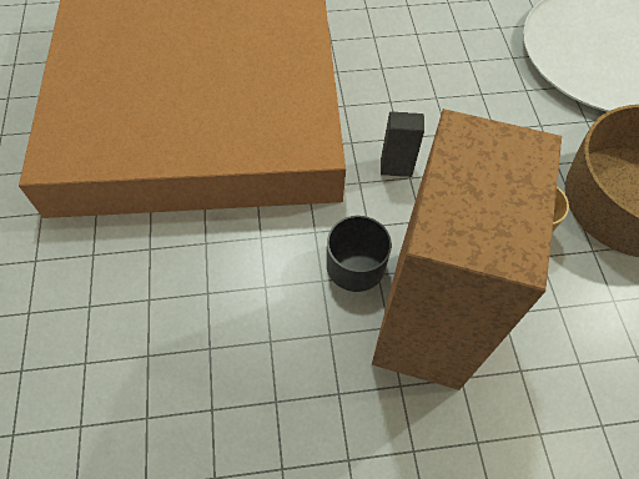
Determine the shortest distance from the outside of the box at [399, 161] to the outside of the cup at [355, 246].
Approximately 6.4 cm

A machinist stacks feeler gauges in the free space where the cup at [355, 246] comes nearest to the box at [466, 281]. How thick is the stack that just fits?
Approximately 0.7 cm

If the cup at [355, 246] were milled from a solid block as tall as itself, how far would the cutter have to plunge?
Approximately 3.1 cm

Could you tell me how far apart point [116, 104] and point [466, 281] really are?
Approximately 32.1 cm

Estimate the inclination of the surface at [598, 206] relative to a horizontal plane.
Approximately 86 degrees

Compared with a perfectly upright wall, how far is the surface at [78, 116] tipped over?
Approximately 90 degrees

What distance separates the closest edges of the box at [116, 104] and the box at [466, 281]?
Approximately 6.3 cm

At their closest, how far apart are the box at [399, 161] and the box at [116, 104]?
Approximately 3.4 cm

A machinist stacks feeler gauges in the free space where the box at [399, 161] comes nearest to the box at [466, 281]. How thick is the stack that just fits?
Approximately 7.4 cm

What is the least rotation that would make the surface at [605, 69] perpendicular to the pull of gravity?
Approximately 0 degrees

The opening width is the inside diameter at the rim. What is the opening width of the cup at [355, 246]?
Approximately 4.3 cm

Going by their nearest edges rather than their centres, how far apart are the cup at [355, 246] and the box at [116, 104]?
Approximately 3.4 cm

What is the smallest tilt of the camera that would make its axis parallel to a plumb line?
Approximately 30 degrees

